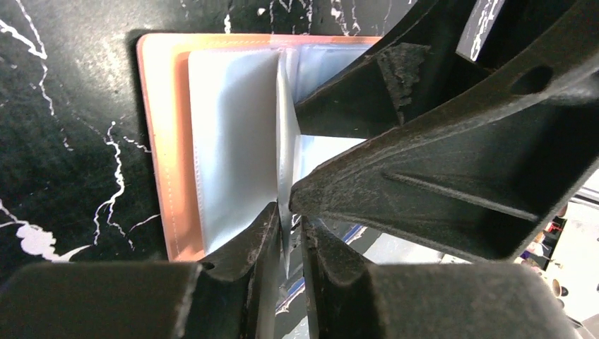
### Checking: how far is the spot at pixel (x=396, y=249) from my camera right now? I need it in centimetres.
The spot at pixel (x=396, y=249) sits about 43.5 centimetres away.

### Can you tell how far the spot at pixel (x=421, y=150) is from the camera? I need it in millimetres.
91 millimetres, roughly.

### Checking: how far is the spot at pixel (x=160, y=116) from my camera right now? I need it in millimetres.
It's about 115 millimetres away.

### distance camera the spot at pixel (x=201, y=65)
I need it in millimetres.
Roughly 116 millimetres from the viewpoint.

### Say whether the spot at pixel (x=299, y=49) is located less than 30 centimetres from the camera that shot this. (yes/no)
Yes

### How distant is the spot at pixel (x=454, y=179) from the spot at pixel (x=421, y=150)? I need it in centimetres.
Estimated: 1.7 centimetres.

